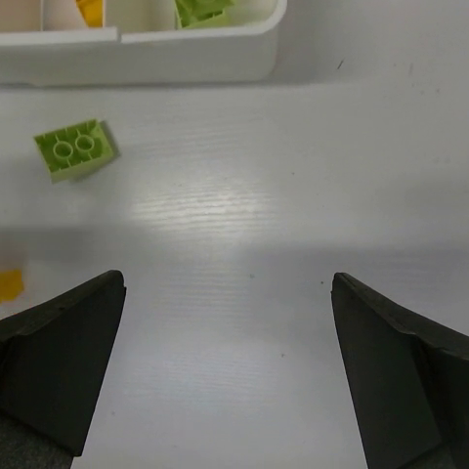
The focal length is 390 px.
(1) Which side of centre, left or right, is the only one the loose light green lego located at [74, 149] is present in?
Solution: left
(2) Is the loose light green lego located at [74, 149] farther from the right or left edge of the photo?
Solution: right
